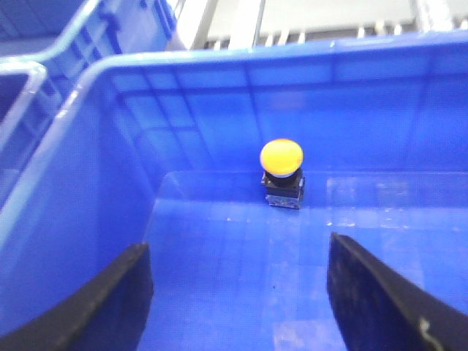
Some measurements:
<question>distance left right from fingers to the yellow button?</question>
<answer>0.041 metres right or so.</answer>
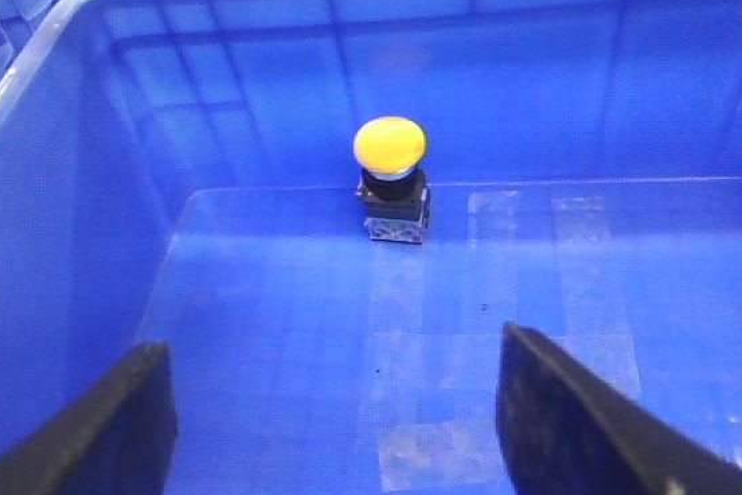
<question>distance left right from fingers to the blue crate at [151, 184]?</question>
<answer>0.113 metres left or so.</answer>
